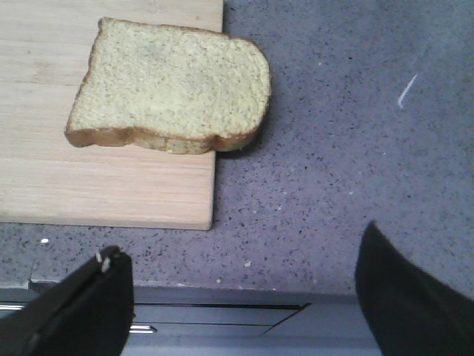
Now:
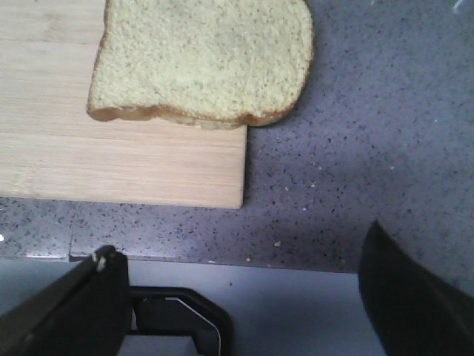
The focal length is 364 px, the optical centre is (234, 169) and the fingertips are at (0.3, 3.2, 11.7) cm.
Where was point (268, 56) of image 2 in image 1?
[232, 91]
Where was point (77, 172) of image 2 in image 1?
[48, 191]
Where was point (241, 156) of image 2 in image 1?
[209, 177]
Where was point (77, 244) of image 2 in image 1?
[39, 268]
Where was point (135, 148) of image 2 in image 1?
[108, 170]
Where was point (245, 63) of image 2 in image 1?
[212, 96]
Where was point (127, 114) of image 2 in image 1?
[103, 137]
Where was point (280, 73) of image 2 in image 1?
[243, 104]
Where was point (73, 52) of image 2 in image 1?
[57, 91]
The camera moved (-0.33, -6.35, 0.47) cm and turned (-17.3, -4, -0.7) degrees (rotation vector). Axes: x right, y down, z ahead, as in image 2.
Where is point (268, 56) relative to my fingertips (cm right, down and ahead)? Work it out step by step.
Same point in image 1: (232, 91)
Lens distortion: small
Corrected for the turn = (232, 91) rotated by (17.3, 4, 0.7) degrees = (261, -36)
Shift in y = -36 - 56 = -92 px
Pixels from centre = -36 - 169 = -205 px
Depth = (focal length * move down - pixels from centre * move ahead) / shift = (364 * (-6.35) - (-205) * 0.47) / (-92) = (-2311.4 - (-96.35)) / (-92) = -2215.05 / (-92) = 24.1 cm
Right of the camera = (x - centre x) * depth / focal length = (268 - 234) * 24.1 / 364 = 2.3 cm
Down from the camera = (y - centre y) * depth / focal length = (56 - 169) * 24.1 / 364 = -7.5 cm
Offset = (right, down, depth) - fingertips = (2.3, -7.5, 24.1) - (0.3, 3.2, 11.7) = (2.0, -10.7, 12.4) cm
If I closed now, would that point be between the fingertips? no
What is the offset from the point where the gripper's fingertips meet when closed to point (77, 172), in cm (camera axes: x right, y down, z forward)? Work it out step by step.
Same point in image 1: (48, 191)
Lens distortion: small
Corrected for the turn = (48, 191) rotated by (17.3, 4, 0.7) degrees = (75, 78)
Shift in y = 78 - 172 = -94 px
Pixels from centre = 78 - 169 = -91 px
Depth = (focal length * move down - pixels from centre * move ahead) / shift = (364 * (-6.35) - (-91) * 0.47) / (-94) = (-2311.4 - (-42.77)) / (-94) = -2268.63 / (-94) = 24.1 cm
Right of the camera = (x - centre x) * depth / focal length = (77 - 234) * 24.1 / 364 = -10.4 cm
Down from the camera = (y - centre y) * depth / focal length = (172 - 169) * 24.1 / 364 = 0.2 cm
Offset = (right, down, depth) - fingertips = (-10.4, 0.2, 24.1) - (0.3, 3.2, 11.7) = (-10.7, -3.0, 12.4) cm
If I closed now, would that point be between the fingertips? no
